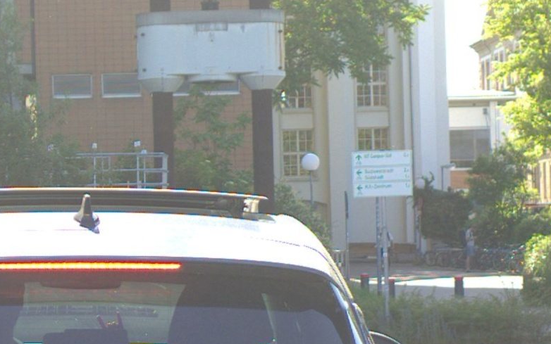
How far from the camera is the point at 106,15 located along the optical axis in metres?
79.6

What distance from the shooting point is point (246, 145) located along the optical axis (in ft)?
219

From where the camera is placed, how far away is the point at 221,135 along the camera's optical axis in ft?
218

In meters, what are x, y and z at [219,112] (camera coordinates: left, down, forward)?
(1.60, -1.66, 68.79)

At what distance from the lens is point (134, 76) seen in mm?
79684

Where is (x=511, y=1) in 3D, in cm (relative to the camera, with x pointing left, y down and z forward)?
(-772, -556, 7984)

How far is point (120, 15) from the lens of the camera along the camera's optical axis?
261 feet

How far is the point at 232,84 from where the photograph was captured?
67.8 meters

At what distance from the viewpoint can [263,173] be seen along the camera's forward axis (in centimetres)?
6738

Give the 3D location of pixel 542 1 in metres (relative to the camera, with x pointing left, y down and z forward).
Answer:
(-8.69, -5.54, 79.56)

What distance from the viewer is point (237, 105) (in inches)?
2709

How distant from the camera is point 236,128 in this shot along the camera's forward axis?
69216 mm
